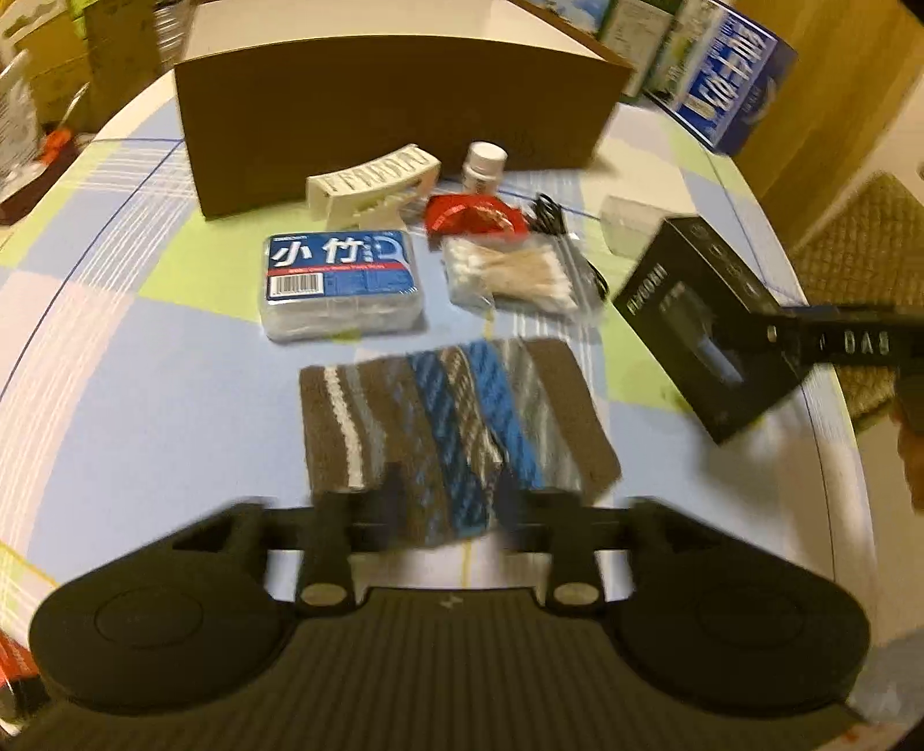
**Question:** Gust hitting the black box near <711, 324> on its outward-facing side: would it move left or right in the photo?
a: left
b: right
**Answer:** a: left

**Question:** If a divider is placed between the white bottle near <485, 168> and the blue floss-pick pack near <340, 283>, on which side of it in the image does the white bottle near <485, 168> end up, right or left?
a: left
b: right
**Answer:** b: right

